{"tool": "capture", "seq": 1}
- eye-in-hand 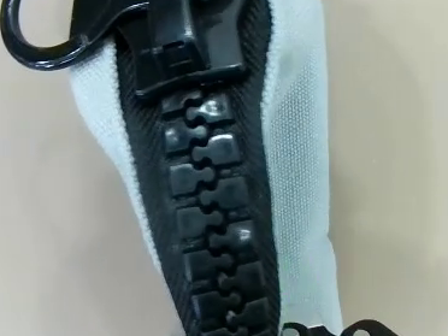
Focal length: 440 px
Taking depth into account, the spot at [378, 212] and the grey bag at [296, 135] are 88 mm apart.
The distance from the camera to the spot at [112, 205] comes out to 179 mm.
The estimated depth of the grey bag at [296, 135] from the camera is 112 mm.
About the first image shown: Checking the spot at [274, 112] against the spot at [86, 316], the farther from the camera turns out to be the spot at [86, 316].
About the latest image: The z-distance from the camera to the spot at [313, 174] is 123 mm.
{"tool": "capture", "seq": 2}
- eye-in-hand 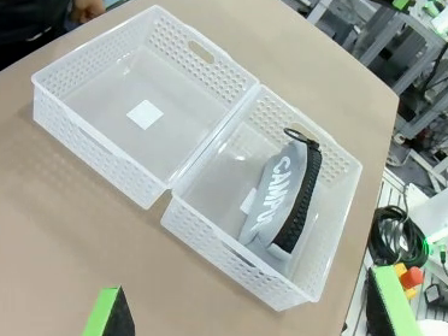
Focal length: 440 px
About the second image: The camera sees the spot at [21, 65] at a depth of 567 mm.
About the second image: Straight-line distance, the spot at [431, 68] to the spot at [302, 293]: 2480 mm.
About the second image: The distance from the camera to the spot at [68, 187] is 502 mm.
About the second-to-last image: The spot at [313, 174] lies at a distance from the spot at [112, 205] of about 93 mm.
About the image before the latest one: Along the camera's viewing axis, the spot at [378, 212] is 181 mm out.
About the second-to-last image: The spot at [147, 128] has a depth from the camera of 83 mm.
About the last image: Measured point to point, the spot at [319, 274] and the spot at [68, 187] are 323 mm apart.
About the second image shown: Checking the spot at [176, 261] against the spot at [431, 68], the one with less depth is the spot at [176, 261].
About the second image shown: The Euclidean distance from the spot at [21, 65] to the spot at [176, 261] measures 352 mm.
